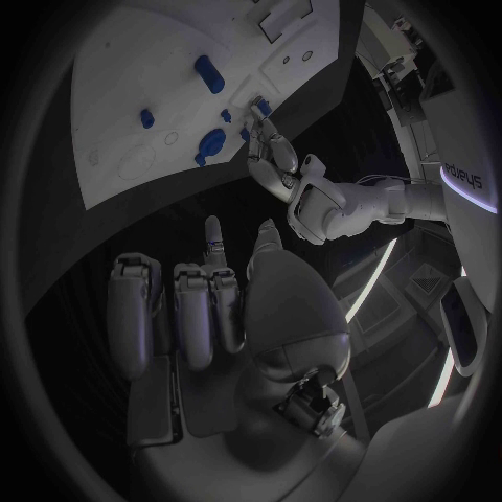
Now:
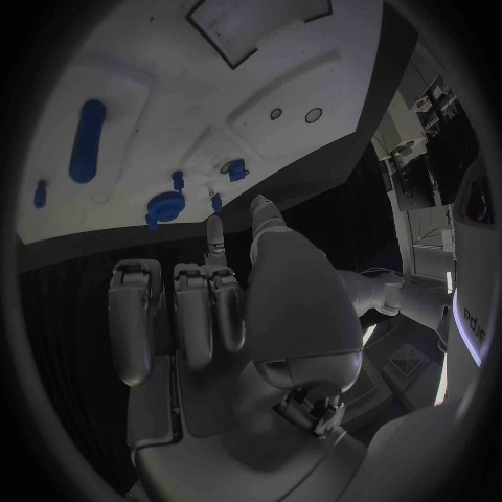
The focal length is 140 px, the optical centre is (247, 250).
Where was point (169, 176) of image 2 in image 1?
[219, 114]
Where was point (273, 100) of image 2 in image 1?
[284, 53]
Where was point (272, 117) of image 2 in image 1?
[284, 62]
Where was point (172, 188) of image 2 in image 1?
[219, 125]
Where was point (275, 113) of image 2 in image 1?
[285, 59]
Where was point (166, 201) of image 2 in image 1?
[214, 136]
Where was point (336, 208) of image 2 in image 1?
[338, 132]
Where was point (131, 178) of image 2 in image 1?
[196, 117]
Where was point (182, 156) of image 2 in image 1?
[230, 97]
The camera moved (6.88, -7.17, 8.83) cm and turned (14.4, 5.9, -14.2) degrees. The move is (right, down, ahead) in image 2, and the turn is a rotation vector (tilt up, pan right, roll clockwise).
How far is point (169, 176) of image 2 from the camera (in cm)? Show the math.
In image 1: (219, 114)
Lens distortion: too large to triangulate
Depth ≈ 15.3 cm
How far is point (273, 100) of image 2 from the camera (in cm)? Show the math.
In image 1: (284, 53)
Lens distortion: too large to triangulate
Depth ≈ 9.8 cm
